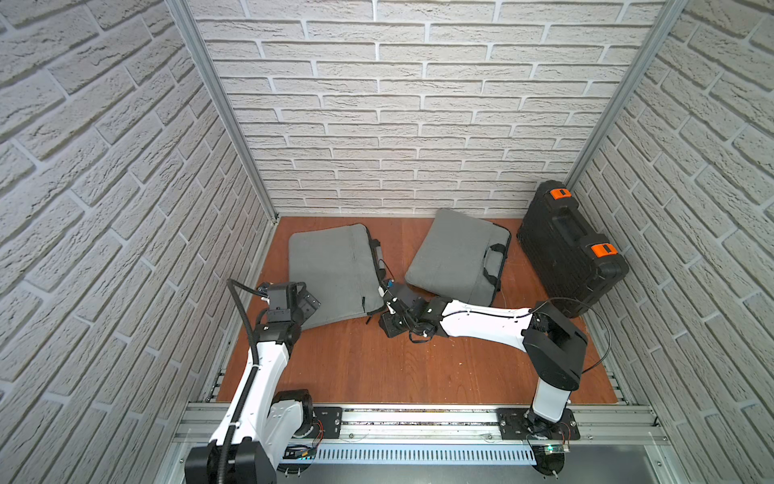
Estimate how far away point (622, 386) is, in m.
0.867
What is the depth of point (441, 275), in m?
1.008
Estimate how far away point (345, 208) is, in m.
1.249
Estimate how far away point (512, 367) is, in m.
0.851
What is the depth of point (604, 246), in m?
0.775
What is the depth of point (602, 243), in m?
0.775
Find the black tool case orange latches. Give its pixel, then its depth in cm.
(570, 259), 85.5 cm
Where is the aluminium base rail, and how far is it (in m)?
(440, 424), 0.767 m
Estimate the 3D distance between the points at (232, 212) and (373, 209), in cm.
52.6
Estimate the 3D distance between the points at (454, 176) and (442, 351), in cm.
64.3
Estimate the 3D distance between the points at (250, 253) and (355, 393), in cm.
65.5
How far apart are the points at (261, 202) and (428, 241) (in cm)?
68.5
